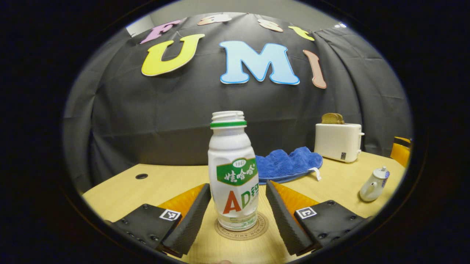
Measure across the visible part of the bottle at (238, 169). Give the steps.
Physical size ≈ 4.7 cm
Edges: (208, 173), (257, 168)
Apparent size = √((257 − 208)² + (173 − 168)²) = 49 px
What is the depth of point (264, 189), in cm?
27.9
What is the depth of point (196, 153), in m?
0.476
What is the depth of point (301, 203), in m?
0.079
